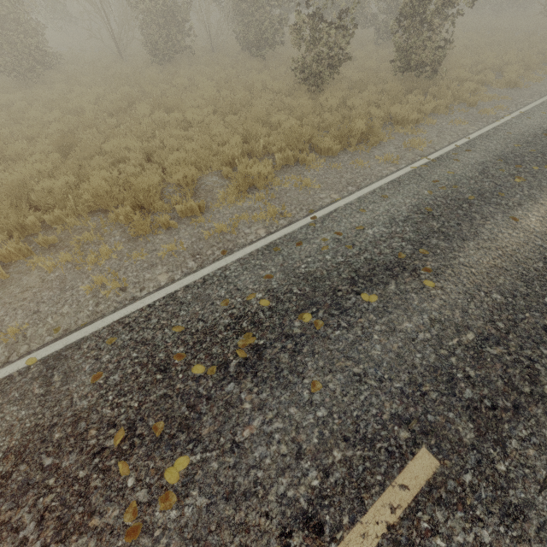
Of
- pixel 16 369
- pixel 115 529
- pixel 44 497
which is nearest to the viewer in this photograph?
pixel 115 529

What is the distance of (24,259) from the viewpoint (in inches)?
197

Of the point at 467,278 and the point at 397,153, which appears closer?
the point at 467,278

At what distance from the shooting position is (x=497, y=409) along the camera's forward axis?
279cm

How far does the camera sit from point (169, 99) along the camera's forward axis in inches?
416

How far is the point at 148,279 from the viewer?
181 inches

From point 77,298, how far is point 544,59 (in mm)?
20974

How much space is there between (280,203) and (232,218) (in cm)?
114

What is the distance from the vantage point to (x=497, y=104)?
32.1 ft

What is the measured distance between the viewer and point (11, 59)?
13180 mm

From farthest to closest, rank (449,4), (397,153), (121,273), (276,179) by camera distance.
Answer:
1. (449,4)
2. (397,153)
3. (276,179)
4. (121,273)

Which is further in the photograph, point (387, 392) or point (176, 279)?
point (176, 279)

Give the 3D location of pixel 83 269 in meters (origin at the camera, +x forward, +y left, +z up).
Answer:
(4.87, 3.39, 0.07)

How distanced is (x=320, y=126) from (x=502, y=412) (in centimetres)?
904

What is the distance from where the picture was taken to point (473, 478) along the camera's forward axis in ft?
7.97

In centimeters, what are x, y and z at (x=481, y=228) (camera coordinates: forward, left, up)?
(477, -363, 78)

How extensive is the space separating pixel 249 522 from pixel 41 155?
9.17 metres

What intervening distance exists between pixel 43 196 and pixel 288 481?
25.2 ft

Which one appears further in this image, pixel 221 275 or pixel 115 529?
pixel 221 275

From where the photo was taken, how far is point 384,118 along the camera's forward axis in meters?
8.97

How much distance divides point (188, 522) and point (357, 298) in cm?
302

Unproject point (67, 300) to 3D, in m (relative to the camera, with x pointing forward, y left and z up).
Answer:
(4.40, 3.31, -0.43)

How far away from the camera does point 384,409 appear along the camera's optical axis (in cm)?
284
